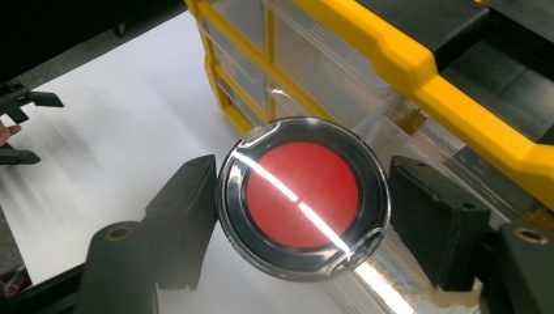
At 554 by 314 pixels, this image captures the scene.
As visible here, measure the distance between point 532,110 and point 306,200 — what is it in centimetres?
11.9

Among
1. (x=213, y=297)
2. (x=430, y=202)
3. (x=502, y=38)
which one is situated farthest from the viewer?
(x=213, y=297)

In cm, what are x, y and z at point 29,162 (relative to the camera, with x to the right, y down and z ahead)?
(-32.3, 0.8, 36.8)

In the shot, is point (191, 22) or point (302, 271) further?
point (191, 22)

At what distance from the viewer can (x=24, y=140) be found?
1.577 ft

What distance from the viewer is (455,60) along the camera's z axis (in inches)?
5.58

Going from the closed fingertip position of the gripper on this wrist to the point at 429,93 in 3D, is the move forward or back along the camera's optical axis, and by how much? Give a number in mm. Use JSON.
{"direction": "forward", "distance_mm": 21}

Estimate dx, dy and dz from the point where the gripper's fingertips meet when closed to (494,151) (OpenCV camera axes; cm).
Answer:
(8.5, -0.9, 0.9)

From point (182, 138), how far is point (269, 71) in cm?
26.9

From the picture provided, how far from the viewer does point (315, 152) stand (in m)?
0.094

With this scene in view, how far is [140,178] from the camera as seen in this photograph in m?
0.448

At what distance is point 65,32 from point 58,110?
3.597 feet

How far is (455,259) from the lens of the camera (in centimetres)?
7.0

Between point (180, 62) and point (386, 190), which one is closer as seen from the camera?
point (386, 190)

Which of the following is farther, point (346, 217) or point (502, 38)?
point (502, 38)

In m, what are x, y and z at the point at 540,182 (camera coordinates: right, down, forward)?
(0.105, 0.010, 0.112)

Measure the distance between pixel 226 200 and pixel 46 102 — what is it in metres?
0.471

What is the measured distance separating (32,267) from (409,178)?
0.508m

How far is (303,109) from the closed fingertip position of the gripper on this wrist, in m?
0.152

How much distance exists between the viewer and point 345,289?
1.216ft

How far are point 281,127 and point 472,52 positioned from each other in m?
0.118

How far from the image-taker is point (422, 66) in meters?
0.132

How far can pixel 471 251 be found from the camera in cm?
6.9

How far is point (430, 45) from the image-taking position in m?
0.135

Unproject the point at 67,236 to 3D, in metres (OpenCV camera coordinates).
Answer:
(-0.304, 0.116, 0.409)

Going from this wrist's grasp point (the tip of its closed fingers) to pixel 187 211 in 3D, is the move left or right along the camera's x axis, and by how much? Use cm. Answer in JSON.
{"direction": "left", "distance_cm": 3.1}

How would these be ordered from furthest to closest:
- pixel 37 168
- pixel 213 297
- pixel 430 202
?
pixel 37 168 → pixel 213 297 → pixel 430 202
